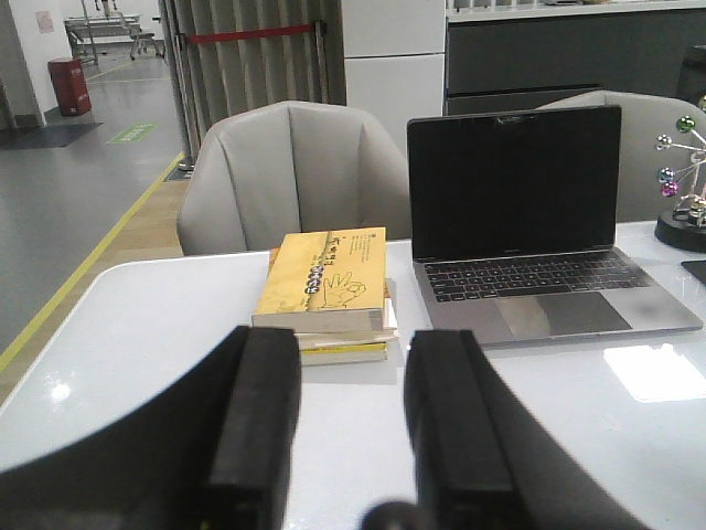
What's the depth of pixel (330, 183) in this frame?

~1.13 m

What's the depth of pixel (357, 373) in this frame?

~0.59 m

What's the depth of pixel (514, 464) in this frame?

~0.07 m

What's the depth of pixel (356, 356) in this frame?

~0.60 m

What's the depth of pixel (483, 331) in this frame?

~0.63 m

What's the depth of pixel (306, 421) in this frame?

~0.53 m

